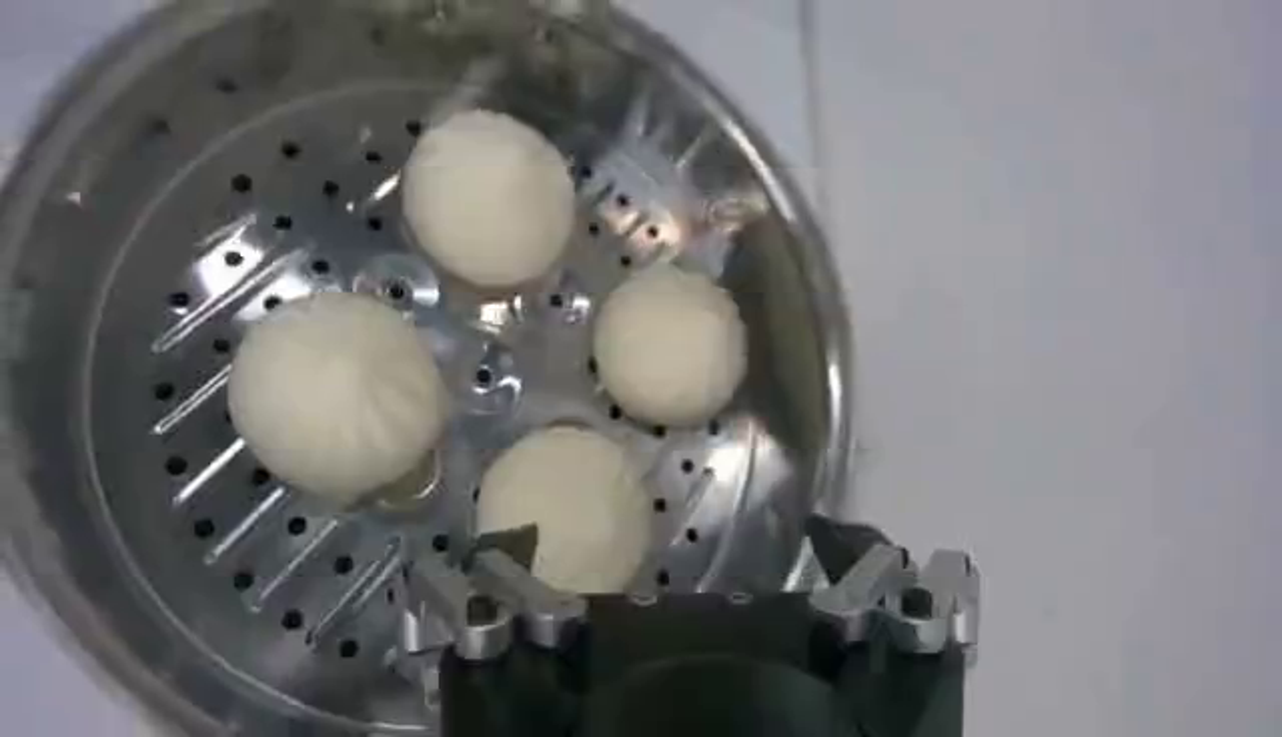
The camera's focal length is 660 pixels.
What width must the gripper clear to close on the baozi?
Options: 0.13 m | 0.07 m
0.07 m
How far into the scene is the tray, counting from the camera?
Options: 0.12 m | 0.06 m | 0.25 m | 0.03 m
0.25 m
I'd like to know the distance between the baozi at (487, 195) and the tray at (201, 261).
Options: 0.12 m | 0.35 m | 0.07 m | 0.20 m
0.12 m
